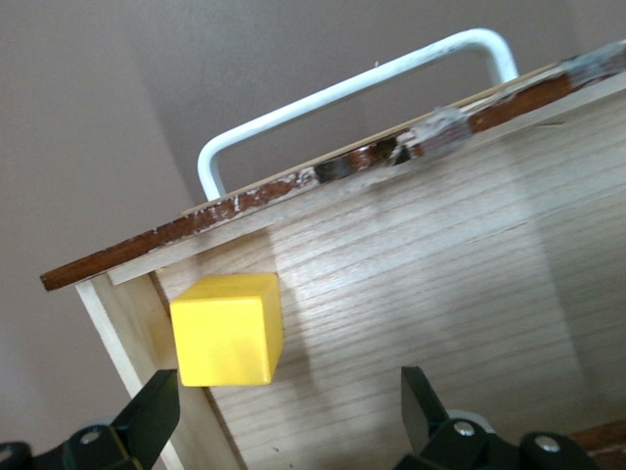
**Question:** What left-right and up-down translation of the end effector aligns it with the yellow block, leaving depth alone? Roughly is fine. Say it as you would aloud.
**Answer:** Left three centimetres and up one centimetre.

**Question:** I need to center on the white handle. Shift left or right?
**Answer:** Right.

